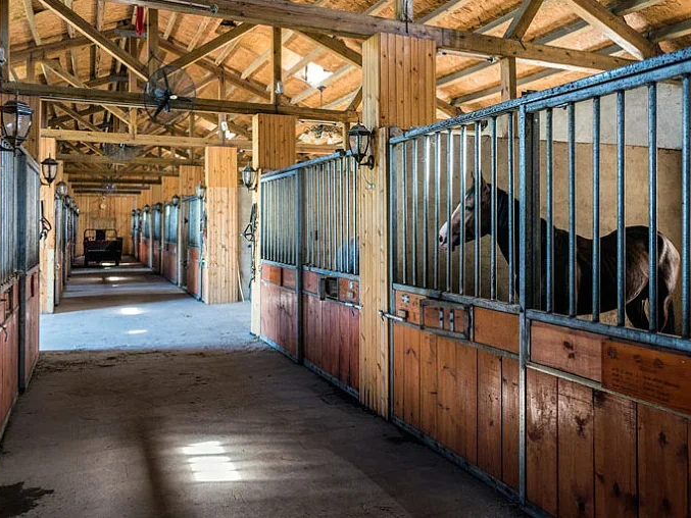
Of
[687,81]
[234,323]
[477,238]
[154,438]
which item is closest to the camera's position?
[687,81]

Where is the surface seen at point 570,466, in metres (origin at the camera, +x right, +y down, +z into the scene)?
(0.85, 0.79, 2.21)

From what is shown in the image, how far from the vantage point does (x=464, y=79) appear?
8.12 meters

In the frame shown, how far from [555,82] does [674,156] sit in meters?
3.41

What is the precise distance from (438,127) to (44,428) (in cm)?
290

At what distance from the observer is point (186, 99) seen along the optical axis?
569cm

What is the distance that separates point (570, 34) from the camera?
19.2ft

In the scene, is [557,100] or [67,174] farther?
[67,174]

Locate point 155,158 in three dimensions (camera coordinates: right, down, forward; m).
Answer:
(-4.41, -2.34, 13.82)

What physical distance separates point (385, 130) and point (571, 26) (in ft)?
11.7

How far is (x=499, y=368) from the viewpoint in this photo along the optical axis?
262 centimetres

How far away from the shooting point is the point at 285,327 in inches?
226

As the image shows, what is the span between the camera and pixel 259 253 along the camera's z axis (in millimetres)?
6694

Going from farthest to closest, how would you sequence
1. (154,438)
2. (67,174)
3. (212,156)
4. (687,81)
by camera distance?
(67,174), (212,156), (154,438), (687,81)

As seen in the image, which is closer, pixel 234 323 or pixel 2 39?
pixel 2 39

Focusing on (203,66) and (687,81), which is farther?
(203,66)

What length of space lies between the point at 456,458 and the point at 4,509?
2.03 meters

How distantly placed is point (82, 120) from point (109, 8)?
10.7 ft

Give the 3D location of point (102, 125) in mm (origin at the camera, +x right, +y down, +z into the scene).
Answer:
(-5853, -3212, 14364)

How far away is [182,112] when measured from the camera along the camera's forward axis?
6.13 meters

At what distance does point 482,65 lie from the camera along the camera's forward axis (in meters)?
7.51

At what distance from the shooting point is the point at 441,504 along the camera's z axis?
2501mm

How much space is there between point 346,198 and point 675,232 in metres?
2.53
